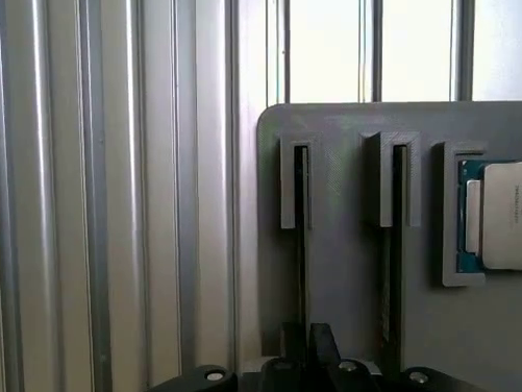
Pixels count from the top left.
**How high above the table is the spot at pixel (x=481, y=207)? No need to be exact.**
2 cm.

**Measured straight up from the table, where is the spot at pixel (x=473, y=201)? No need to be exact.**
2 cm.

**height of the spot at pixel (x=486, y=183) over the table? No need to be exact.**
2 cm.

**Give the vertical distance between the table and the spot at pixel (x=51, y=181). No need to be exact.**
0 cm.

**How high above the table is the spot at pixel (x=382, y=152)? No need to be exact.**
3 cm.

